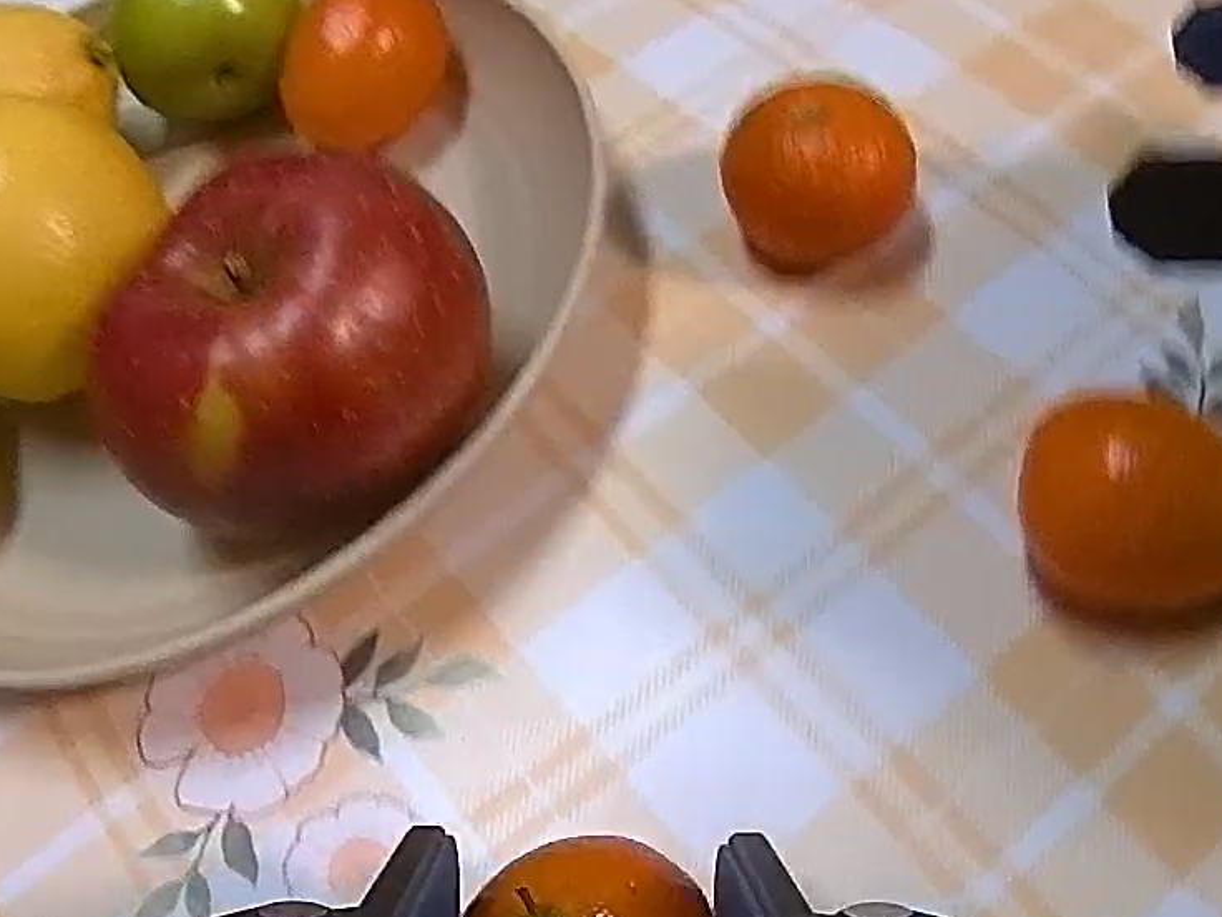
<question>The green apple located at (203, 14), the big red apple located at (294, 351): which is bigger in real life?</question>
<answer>the big red apple</answer>
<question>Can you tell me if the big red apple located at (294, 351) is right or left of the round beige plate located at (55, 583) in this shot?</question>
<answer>right</answer>
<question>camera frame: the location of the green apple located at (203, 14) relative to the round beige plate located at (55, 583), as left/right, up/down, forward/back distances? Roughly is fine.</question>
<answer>2 centimetres to the right / 13 centimetres up / 2 centimetres forward</answer>
